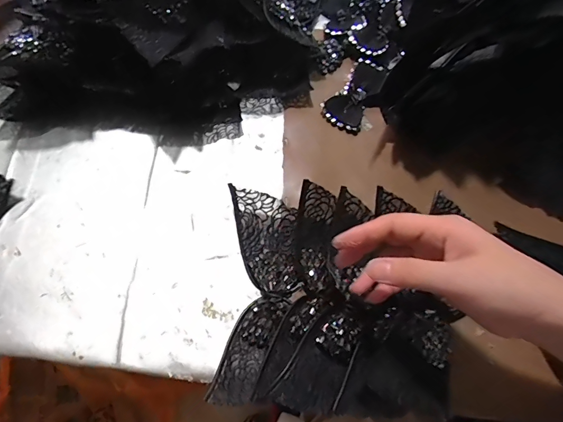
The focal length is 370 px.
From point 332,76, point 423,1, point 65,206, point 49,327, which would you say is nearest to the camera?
point 49,327

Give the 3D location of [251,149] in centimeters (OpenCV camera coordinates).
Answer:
(-3.7, -7.4, 44.6)

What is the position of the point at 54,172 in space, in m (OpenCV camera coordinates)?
(-0.267, -0.045, 0.408)

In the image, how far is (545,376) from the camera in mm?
373

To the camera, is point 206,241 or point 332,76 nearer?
point 206,241

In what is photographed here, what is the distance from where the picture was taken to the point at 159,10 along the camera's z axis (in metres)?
0.380

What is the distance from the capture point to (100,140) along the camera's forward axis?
43.1cm

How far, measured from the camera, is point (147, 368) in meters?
0.341

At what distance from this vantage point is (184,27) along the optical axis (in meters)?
0.380

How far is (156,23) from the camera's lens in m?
0.379

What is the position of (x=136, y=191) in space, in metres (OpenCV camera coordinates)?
(-0.167, -0.022, 0.409)

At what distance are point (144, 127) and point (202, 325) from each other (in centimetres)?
24.6

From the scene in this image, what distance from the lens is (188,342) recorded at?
35.4 cm

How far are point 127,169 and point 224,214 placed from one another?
0.129 metres

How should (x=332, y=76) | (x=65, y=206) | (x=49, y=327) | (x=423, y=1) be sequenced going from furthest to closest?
(x=332, y=76)
(x=423, y=1)
(x=65, y=206)
(x=49, y=327)

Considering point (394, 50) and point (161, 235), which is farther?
point (394, 50)

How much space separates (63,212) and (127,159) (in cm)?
9.4

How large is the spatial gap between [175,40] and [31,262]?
0.901 ft

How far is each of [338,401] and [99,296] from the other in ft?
0.799

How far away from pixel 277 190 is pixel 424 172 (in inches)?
6.79

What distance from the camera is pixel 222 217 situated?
16.11 inches

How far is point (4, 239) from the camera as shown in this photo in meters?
0.371

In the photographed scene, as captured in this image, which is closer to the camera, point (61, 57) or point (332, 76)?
point (61, 57)
